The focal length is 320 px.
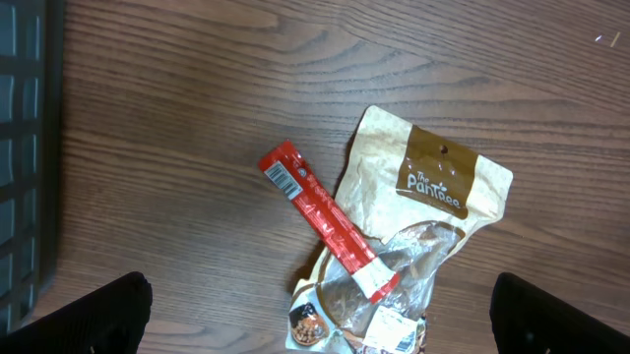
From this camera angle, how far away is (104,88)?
24.1 centimetres

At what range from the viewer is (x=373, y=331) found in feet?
0.931

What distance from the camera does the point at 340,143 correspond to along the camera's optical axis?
271 millimetres

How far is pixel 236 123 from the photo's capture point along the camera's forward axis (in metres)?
0.258

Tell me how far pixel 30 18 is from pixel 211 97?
11.1 cm

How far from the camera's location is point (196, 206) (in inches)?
10.62

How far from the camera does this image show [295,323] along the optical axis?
280 millimetres

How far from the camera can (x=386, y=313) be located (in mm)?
283

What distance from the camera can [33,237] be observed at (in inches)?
8.73

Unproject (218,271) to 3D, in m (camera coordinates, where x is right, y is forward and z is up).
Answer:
(-0.089, 0.286, -0.085)

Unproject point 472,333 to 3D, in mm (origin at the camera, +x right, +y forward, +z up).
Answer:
(166, 338, -167)

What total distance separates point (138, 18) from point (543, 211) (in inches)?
15.52

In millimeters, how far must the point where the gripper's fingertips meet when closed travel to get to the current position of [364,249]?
181

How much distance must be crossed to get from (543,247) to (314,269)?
23.7 cm

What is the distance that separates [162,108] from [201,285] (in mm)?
157

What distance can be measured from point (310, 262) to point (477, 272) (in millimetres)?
171

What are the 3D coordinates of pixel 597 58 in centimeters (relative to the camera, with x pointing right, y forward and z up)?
(24.9, 28.1, 10.6)

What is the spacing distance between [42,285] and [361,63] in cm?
30.7

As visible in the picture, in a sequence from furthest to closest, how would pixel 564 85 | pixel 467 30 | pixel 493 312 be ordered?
pixel 564 85, pixel 467 30, pixel 493 312

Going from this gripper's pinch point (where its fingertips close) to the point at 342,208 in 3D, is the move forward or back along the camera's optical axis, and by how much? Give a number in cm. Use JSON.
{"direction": "forward", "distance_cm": 17.5}

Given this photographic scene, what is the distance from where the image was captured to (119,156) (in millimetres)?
253

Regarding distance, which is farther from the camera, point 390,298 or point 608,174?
point 608,174

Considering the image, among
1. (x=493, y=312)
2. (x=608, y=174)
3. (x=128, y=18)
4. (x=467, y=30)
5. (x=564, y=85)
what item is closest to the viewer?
(x=493, y=312)

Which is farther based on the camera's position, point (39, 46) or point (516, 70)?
point (516, 70)

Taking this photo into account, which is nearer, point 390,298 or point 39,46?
point 39,46

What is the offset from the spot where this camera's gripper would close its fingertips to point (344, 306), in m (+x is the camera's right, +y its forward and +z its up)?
(0.025, 0.186, -0.080)

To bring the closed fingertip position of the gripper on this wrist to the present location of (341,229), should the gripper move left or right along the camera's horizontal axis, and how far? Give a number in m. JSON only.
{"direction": "right", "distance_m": 0.021}
